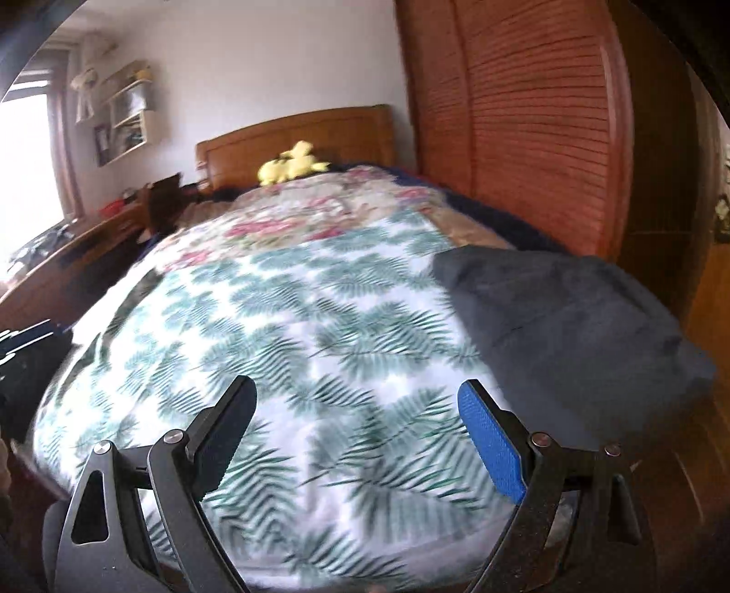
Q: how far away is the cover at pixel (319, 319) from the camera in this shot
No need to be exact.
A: 46 cm.
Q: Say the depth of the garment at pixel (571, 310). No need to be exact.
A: 24 cm.
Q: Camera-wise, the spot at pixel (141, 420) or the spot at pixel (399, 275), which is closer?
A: The spot at pixel (141, 420).
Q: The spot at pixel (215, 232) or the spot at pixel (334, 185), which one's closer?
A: The spot at pixel (215, 232).
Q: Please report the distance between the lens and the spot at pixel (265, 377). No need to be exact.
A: 36 cm.
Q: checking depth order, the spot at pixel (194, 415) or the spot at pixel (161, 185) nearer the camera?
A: The spot at pixel (194, 415).
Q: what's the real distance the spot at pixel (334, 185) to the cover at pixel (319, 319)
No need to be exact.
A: 119 cm.
